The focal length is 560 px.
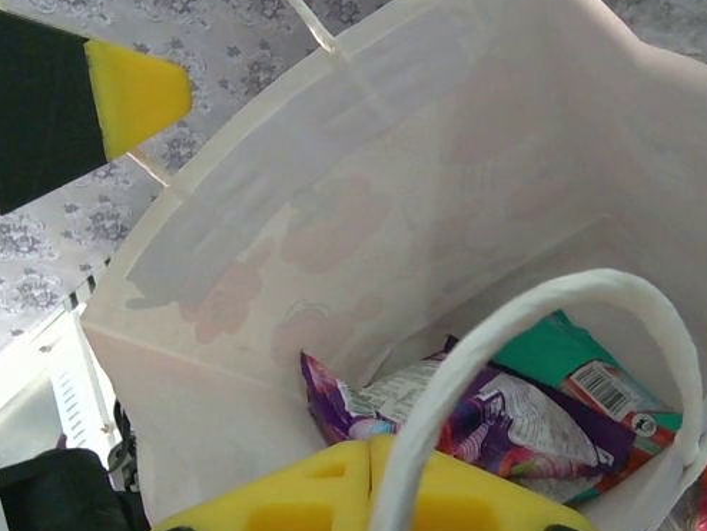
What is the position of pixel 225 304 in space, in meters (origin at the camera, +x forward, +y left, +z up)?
(0.242, 0.055, -0.017)

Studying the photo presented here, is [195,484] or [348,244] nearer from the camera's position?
[195,484]

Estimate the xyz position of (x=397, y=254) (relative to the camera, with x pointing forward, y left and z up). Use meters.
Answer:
(0.290, -0.023, 0.006)

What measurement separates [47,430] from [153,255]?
491 mm

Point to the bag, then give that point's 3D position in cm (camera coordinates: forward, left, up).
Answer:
(377,153), at (23.7, -1.0, 4.7)

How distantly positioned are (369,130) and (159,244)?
0.093 m

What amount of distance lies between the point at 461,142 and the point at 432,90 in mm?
35

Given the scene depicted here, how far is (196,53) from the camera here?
1.739 feet

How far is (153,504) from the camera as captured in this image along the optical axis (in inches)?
6.45

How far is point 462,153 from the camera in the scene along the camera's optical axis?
0.252 meters

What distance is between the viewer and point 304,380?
291 millimetres

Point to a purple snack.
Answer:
[505,418]

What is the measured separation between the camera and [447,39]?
0.201 meters

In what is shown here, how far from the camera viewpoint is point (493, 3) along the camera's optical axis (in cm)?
19.1

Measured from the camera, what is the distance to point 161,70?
178 millimetres

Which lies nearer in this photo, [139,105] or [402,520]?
[402,520]

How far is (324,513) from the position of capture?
2.79 inches

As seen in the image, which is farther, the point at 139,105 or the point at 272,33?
the point at 272,33

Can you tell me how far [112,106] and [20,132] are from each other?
0.084ft
